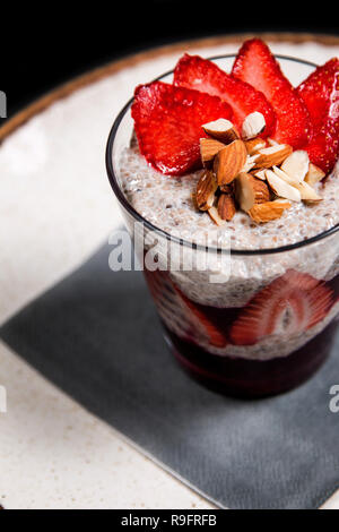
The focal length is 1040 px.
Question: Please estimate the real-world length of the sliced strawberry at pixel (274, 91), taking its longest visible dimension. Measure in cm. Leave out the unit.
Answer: 3.8

